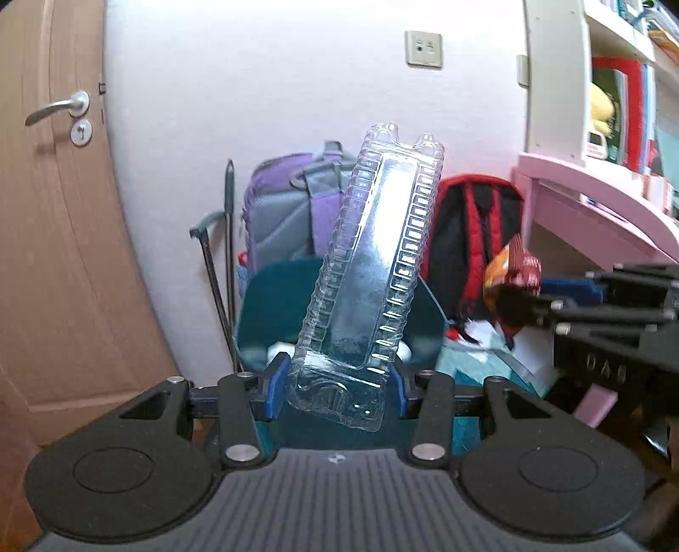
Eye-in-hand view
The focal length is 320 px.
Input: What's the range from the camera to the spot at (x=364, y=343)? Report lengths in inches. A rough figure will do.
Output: 5 in
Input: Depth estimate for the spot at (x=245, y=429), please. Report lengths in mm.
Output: 67 mm
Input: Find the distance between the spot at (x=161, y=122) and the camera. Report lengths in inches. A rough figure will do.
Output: 22 in
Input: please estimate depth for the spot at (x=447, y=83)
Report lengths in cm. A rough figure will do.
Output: 58 cm
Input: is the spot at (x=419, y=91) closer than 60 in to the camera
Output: yes
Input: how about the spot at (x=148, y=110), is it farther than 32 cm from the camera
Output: yes
